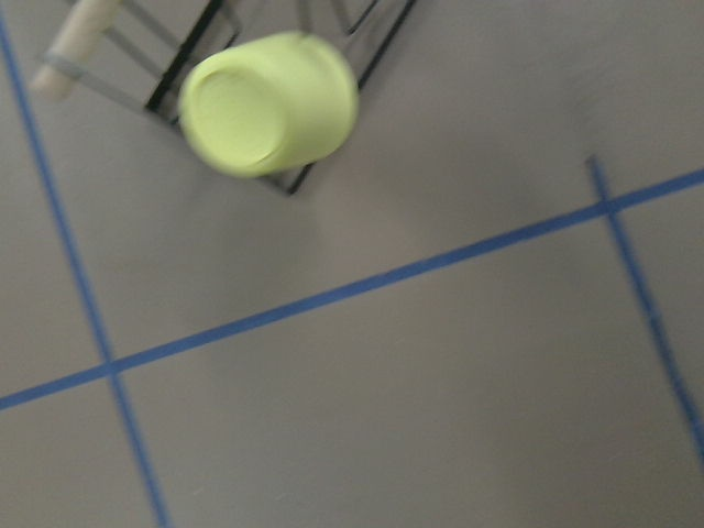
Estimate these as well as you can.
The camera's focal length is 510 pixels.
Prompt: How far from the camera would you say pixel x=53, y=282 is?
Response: Approximately 420 mm.

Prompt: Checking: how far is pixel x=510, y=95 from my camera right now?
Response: Approximately 376 mm.

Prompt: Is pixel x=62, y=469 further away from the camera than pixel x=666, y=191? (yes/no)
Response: Yes.

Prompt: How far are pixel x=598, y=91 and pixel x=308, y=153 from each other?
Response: Approximately 234 mm.

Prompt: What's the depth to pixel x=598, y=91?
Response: Approximately 368 mm.

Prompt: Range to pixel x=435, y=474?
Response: Approximately 381 mm.

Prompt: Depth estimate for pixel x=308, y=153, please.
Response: Approximately 266 mm.

